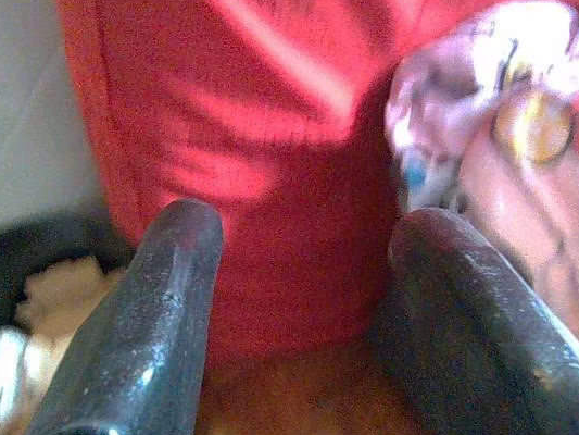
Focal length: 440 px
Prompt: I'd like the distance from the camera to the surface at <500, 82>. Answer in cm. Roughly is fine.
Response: It's roughly 42 centimetres from the lens.

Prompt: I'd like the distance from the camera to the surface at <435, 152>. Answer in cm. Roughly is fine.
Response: It's roughly 42 centimetres from the lens.

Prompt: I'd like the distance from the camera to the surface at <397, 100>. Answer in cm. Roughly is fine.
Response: It's roughly 44 centimetres from the lens.

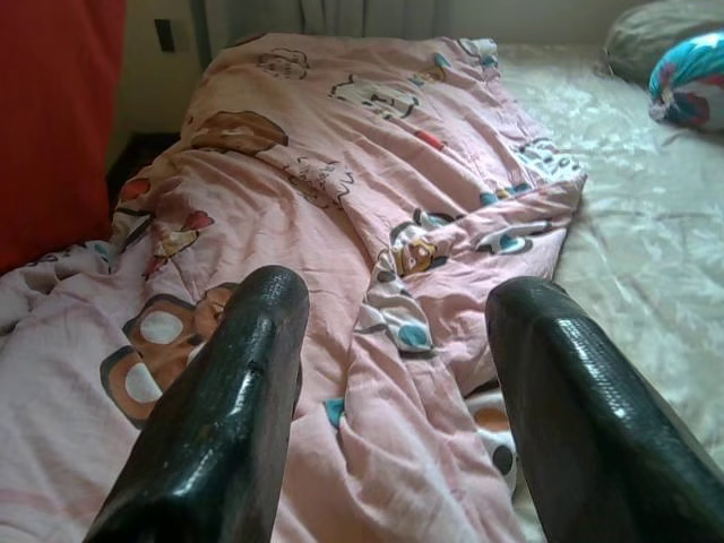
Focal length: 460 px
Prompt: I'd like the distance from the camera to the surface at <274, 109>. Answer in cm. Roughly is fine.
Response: It's roughly 86 centimetres from the lens.

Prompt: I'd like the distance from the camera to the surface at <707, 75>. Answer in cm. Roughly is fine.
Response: It's roughly 89 centimetres from the lens.

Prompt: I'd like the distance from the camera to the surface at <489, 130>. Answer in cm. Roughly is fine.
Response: It's roughly 85 centimetres from the lens.

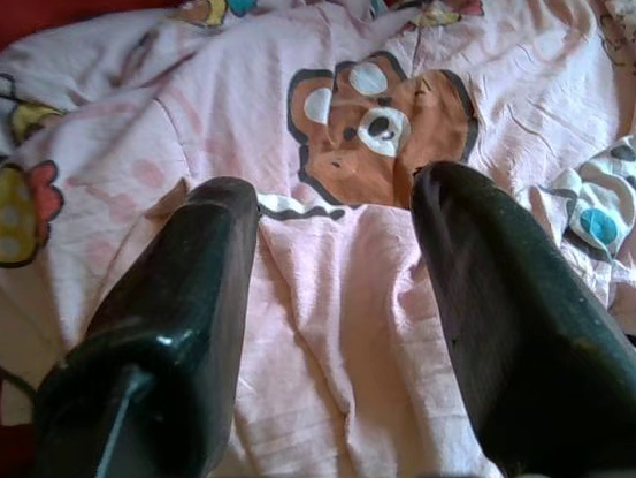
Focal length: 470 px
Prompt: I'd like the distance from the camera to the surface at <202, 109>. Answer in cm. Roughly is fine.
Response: It's roughly 35 centimetres from the lens.

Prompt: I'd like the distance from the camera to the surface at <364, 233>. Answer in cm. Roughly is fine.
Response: It's roughly 31 centimetres from the lens.

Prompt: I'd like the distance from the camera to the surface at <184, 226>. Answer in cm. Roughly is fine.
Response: It's roughly 7 centimetres from the lens.

